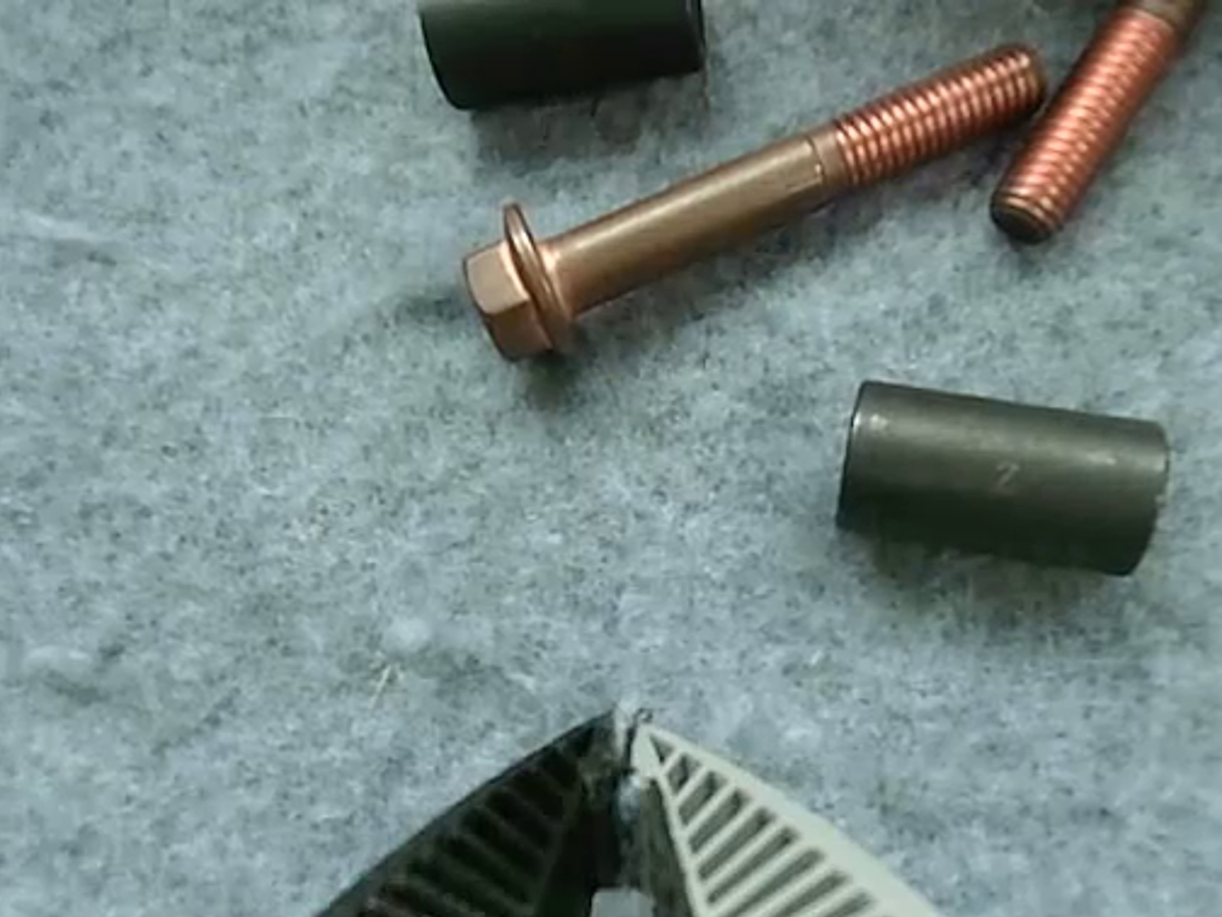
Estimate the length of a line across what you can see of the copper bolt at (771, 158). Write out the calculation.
Physical size ≈ 6.7 cm
Endpoints: (478, 306), (961, 63)
Size in the image = sqrt((961 - 478)^2 + (306 - 63)^2) = 541 px
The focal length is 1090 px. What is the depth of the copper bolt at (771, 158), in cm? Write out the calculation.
Distance from the camera = focal length * physical size / size in the image = 1090 * 6.7 / 541 = 13.5 cm
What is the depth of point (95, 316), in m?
0.157
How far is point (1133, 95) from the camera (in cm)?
13.2
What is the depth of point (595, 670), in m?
0.141
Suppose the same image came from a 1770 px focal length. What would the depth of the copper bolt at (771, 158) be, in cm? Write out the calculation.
Distance from the camera = focal length * physical size / size in the image = 1770 * 6.7 / 541 = 21.9 cm
